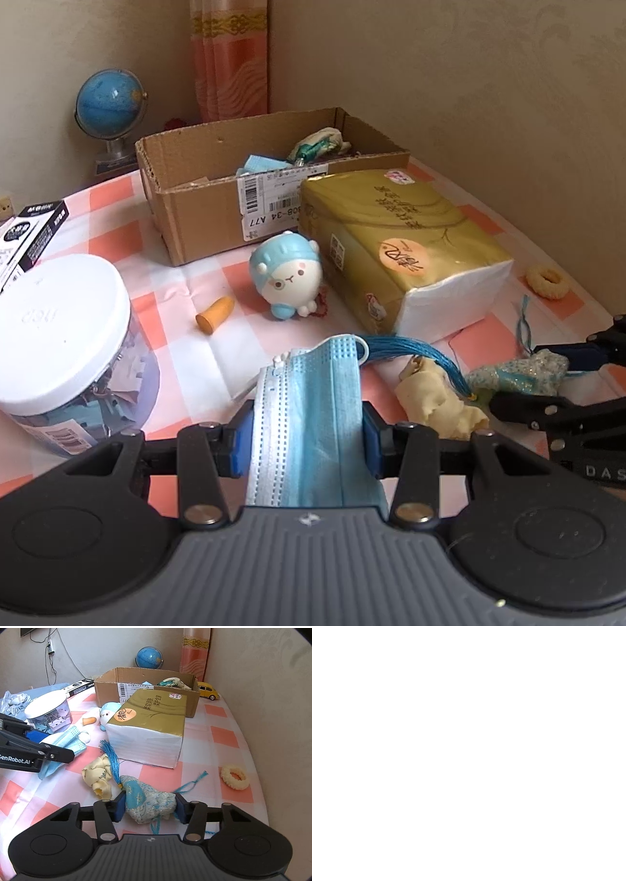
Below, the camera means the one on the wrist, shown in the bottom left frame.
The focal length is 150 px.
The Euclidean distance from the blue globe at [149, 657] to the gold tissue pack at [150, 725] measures 0.984 m.
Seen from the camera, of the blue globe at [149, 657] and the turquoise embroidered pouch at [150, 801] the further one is the blue globe.
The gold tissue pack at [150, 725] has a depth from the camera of 0.166 m.
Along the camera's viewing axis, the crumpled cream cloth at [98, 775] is 0.161 m out.
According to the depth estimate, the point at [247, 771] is 0.202 m from the camera.
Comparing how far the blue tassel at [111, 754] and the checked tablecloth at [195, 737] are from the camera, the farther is the checked tablecloth.
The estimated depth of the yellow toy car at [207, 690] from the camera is 0.375 m.
